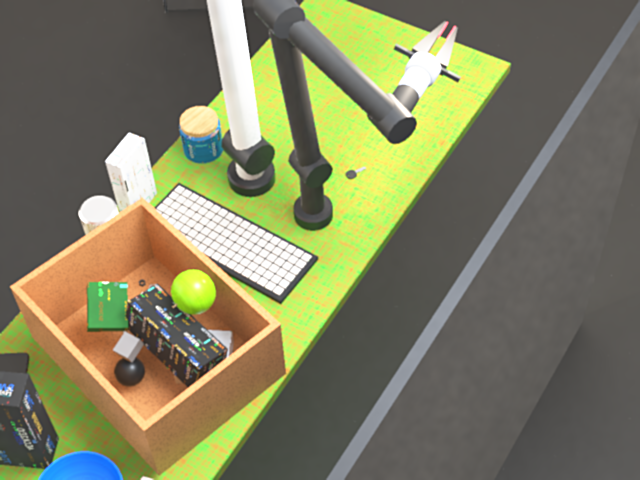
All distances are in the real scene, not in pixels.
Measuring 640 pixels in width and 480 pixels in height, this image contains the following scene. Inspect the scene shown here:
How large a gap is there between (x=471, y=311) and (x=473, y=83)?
3.001ft

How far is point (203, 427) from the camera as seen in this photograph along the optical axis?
1985 mm

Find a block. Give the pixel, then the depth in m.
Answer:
(128,347), 2.032 m

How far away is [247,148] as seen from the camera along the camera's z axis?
2.258m

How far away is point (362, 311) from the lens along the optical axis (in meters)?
3.197

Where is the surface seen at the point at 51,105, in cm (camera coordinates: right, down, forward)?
(-89.4, -44.8, 373.4)

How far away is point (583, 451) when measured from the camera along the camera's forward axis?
2.911 metres

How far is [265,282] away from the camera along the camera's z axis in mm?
2200

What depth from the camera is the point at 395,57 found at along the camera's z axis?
8.509 ft

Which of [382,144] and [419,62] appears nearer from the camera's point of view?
[419,62]

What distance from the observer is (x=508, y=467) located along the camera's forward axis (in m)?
2.891

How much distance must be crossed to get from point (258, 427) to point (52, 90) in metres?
1.475

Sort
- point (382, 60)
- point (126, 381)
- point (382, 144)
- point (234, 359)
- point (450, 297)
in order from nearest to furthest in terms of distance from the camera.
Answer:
point (450, 297), point (234, 359), point (126, 381), point (382, 144), point (382, 60)

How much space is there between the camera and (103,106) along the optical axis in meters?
3.723

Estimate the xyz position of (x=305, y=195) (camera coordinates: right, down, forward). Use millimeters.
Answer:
(-29, -89, 2231)

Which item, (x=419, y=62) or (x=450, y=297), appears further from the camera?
(x=419, y=62)

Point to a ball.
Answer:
[129,372]

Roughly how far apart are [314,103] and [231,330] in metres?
0.621
